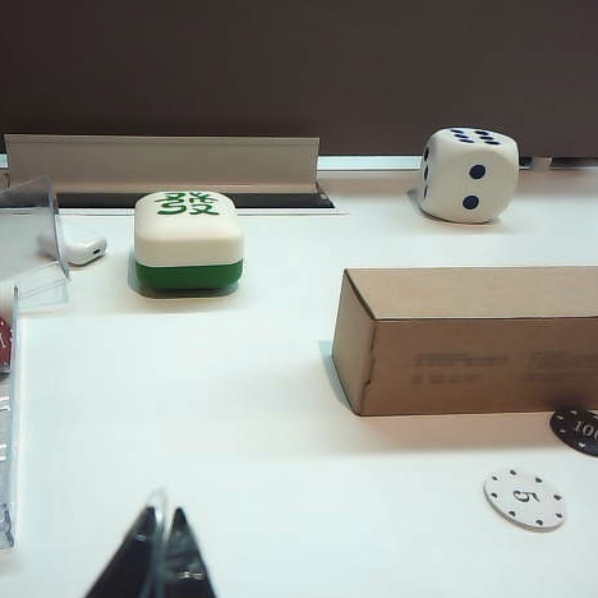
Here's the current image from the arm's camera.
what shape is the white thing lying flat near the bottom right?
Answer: flat round disc
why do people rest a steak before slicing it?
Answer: Resting lets the juices settle back into the meat so less runs out when it's cut.
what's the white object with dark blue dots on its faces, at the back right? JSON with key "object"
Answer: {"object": "die"}
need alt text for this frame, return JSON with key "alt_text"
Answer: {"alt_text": "White tabletop with a cardboard box, a green-and-white tile block, a large die and some game chips, seen from above a dark gripper"}
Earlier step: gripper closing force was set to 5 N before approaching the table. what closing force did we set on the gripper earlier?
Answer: 5 N
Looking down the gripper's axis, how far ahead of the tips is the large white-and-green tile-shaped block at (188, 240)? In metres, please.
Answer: It's 0.337 m.
